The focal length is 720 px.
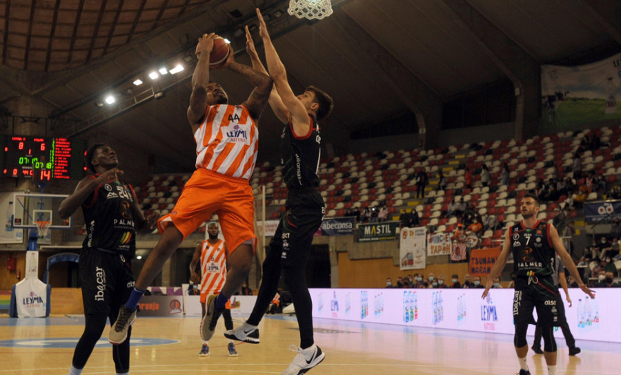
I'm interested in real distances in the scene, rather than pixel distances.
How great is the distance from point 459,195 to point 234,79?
1136 centimetres

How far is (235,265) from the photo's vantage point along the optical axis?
5711mm

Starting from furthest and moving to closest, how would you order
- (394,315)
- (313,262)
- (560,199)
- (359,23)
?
(313,262)
(359,23)
(560,199)
(394,315)

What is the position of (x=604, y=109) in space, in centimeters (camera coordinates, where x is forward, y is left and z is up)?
(2781, -1133, 300)

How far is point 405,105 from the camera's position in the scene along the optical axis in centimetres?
3469

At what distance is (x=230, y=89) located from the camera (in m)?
32.8

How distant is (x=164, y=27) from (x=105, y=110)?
6.35m

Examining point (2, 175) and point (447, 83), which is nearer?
point (2, 175)

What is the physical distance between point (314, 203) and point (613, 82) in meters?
25.0

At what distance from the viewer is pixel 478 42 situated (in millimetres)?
27422

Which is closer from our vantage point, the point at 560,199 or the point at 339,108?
the point at 560,199

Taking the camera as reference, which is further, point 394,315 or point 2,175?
point 2,175

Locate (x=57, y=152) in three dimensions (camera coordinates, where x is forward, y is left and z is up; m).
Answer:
(26.16, 9.16, 1.25)

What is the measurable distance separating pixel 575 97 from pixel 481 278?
11.1 m

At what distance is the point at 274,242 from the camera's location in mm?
5793

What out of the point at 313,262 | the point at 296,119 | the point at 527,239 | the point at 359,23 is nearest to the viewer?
the point at 296,119

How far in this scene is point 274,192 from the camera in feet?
111

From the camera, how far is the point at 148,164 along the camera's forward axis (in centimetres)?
4003

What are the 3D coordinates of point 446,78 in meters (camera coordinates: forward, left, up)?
(31.94, -6.02, 4.82)

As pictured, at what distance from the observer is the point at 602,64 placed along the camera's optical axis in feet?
91.2

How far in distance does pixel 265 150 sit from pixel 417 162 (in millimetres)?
10382

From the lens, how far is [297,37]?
2953 centimetres

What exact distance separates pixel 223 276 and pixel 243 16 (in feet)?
59.5
